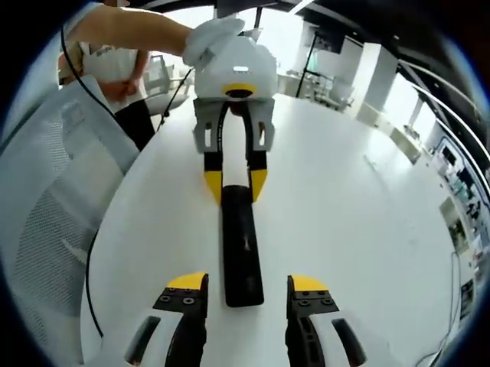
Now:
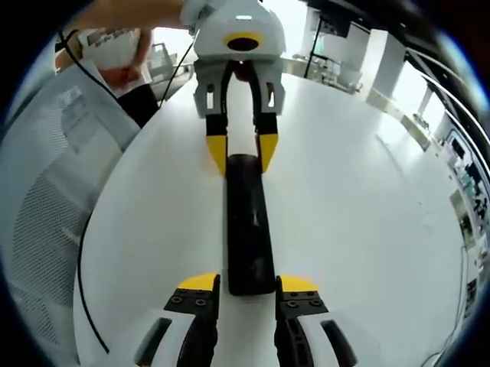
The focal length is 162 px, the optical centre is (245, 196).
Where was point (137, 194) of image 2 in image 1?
[140, 216]
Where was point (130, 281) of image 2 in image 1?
[136, 295]
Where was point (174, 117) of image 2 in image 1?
[172, 141]
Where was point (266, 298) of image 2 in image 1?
[256, 309]
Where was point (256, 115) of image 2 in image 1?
[248, 151]
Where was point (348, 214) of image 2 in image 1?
[331, 234]
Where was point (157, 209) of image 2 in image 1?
[159, 231]
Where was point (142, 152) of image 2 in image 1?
[142, 175]
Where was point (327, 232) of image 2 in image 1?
[310, 251]
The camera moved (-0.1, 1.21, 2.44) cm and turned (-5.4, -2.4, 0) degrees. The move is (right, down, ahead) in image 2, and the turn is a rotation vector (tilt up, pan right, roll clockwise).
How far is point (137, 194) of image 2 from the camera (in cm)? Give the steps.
Same point in image 1: (140, 216)
Lens distortion: too large to triangulate
Estimated depth ≈ 16.5 cm
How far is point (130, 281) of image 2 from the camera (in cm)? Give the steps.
Same point in image 1: (136, 295)
Lens distortion: too large to triangulate
Estimated depth ≈ 11.0 cm
